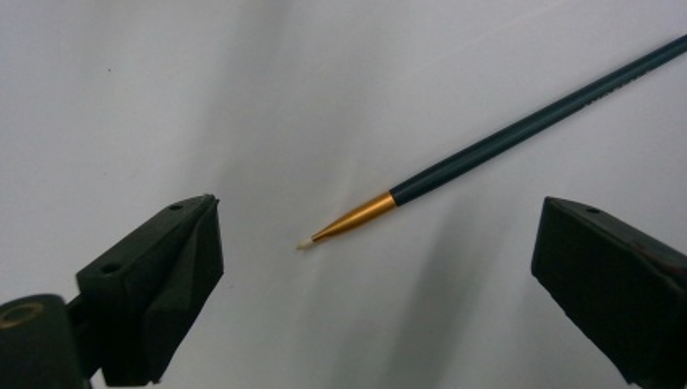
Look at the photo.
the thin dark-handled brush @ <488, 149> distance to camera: 0.124 m
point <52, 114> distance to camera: 0.161 m
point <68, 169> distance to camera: 0.162 m
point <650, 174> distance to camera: 0.120 m
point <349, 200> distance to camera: 0.139 m
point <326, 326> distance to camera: 0.145 m
